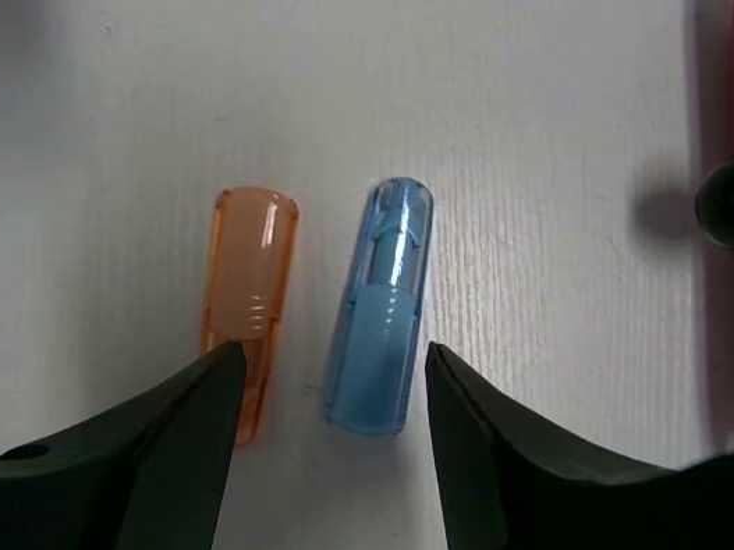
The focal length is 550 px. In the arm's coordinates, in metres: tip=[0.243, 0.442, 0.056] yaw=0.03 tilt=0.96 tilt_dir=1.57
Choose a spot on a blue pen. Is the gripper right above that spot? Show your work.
Blue pen: at (373, 354)
Spot straight below the gripper: (333, 353)
Gap right in the image ≈ 0.012 m
Gap up in the image ≈ 0.000 m
Image right, in the arm's axes = (cos(yaw), sin(yaw)) = (cos(0.03), sin(0.03)) = (1.000, 0.030)
Image up, in the arm's axes = (-sin(yaw), cos(yaw)) = (-0.030, 1.000)
Move = gap right · image right + gap up · image up = 0.012 · (1.000, 0.030) + 0.000 · (-0.030, 1.000) = (0.012, 0.000) m
Target = tip + move = (0.243, 0.442) + (0.012, 0.000) = (0.255, 0.442) m
Distance to move = √(0.012² + 0.000²) = 0.012 m
Lined up (within 0.02 m)? 0.012 < 0.02, so yes
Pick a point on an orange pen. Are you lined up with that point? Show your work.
Orange pen: at (255, 219)
Spot straight below the gripper: (333, 353)
Gap right in the image ≈ -0.026 m
Gap up in the image ≈ 0.043 m
Image right, in the arm's axes = (cos(yaw), sin(yaw)) = (cos(0.03), sin(0.03)) = (1.000, 0.030)
Image up, in the arm's axes = (-sin(yaw), cos(yaw)) = (-0.030, 1.000)
Move = gap right · image right + gap up · image up = -0.026 · (1.000, 0.030) + 0.043 · (-0.030, 1.000) = (-0.027, 0.042) m
Target = tip + move = (0.243, 0.442) + (-0.027, 0.042) = (0.216, 0.484) m
Distance to move = √((-0.027)² + 0.042²) = 0.050 m
Lined up (within 0.02 m)? 0.050 ≥ 0.02, so no
